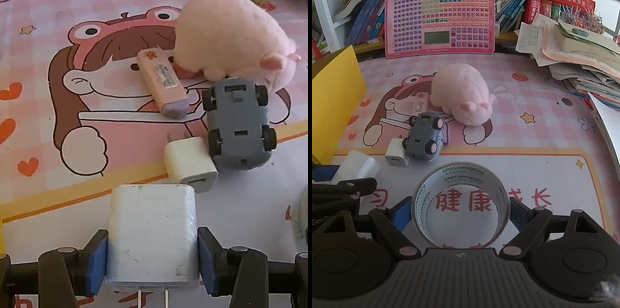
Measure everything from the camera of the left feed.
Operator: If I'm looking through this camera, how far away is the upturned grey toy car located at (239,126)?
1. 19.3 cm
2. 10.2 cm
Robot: 1
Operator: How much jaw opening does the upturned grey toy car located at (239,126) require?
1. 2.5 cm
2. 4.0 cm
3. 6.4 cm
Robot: 2
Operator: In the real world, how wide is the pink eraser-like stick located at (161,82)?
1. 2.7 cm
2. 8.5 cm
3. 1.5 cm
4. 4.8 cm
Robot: 1
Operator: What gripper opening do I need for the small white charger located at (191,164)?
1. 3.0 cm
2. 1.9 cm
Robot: 1
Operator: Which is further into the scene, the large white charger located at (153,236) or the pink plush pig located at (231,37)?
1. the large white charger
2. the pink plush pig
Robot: 2
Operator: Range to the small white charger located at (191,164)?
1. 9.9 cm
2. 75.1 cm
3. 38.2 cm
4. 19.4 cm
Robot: 4
